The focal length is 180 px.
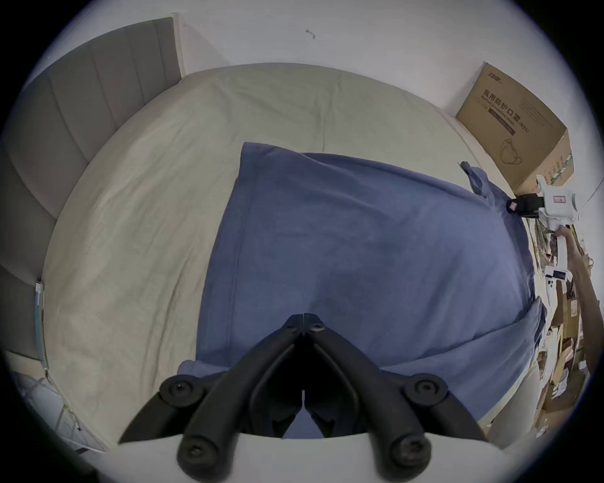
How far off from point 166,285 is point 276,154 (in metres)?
0.19

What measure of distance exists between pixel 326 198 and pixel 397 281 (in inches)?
4.60

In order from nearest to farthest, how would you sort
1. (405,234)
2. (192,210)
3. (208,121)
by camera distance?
1. (192,210)
2. (405,234)
3. (208,121)

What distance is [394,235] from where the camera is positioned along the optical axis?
0.600ft

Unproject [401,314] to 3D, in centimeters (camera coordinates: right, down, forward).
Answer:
(9.7, 7.1, 14.9)

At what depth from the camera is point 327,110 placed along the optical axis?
28.4 cm

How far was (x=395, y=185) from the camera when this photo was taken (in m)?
0.21

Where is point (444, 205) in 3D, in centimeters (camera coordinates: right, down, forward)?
(21.1, -5.5, 20.6)

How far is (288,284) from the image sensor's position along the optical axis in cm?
15.3

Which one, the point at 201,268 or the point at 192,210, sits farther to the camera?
the point at 192,210

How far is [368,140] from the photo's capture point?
0.824ft

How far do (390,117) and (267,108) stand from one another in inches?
11.27

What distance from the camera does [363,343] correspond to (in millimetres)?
137

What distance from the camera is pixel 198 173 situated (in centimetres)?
18.3

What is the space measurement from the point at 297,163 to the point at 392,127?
26.2 centimetres

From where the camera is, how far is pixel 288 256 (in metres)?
0.16

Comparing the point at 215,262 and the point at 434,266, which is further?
the point at 434,266

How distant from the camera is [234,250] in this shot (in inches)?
6.23

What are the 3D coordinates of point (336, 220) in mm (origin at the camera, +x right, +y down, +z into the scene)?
(36, -22, 184)

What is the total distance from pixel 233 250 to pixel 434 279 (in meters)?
0.22

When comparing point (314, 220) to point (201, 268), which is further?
point (314, 220)

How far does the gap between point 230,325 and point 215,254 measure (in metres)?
0.07

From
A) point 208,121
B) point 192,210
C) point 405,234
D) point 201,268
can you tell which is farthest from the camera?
point 208,121
